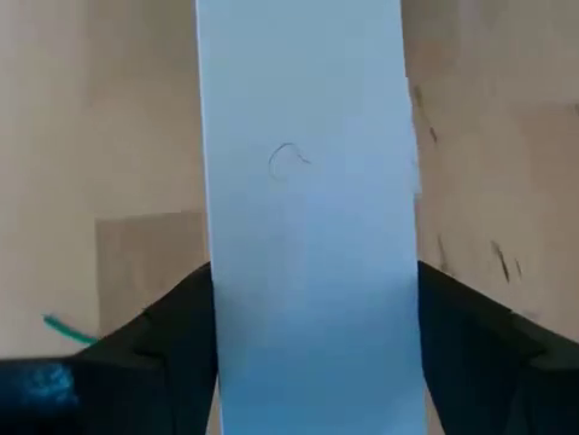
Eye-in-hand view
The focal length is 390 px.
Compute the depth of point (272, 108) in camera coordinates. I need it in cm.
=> Estimated at 9.0 cm.
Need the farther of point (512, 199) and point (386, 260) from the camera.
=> Point (512, 199), by depth.
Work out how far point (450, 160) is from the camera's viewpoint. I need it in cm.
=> Looks like 15.6 cm.
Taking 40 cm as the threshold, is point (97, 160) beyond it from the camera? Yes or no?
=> No
